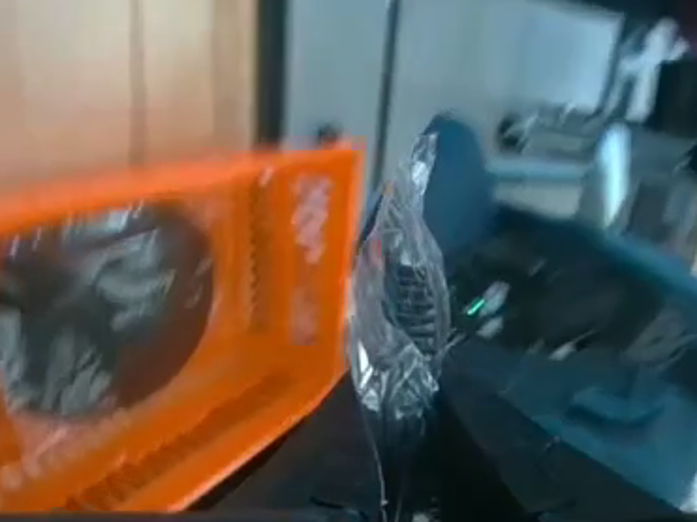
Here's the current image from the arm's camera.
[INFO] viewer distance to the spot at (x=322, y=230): 9.5 in.
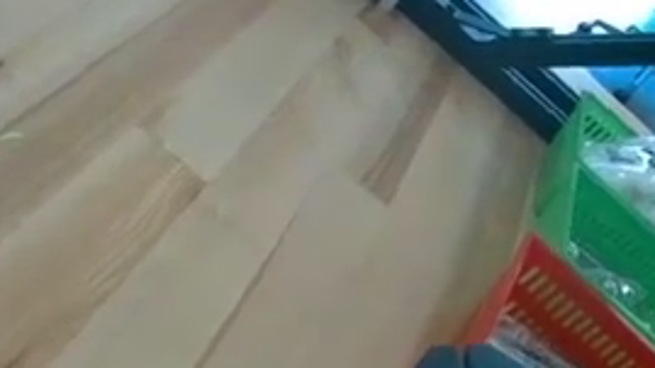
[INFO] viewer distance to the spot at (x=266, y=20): 20.2 in.
